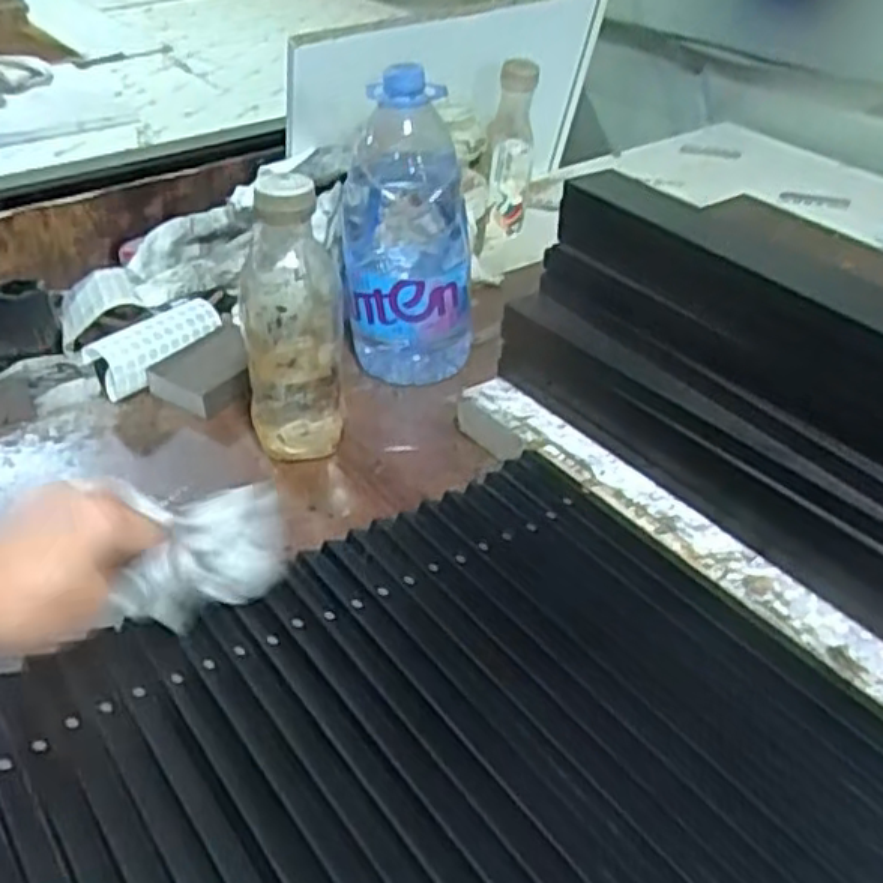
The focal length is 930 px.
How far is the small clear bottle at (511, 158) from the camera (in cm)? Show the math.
Opposite edges: (517, 57), (505, 237)
Physical size ~ 19.5 cm
Apparent size = sqrt((517 - 505)**2 + (237 - 57)**2) = 180 px
Depth = focal length * physical size / apparent size = 930 * 19.5 / 180 = 100.8 cm
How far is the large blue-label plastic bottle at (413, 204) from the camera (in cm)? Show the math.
Opposite edges: (397, 63), (415, 386)
Physical size ~ 26.2 cm
Apparent size = sqrt((415 - 397)**2 + (386 - 63)**2) = 324 px
Depth = focal length * physical size / apparent size = 930 * 26.2 / 324 = 75.2 cm
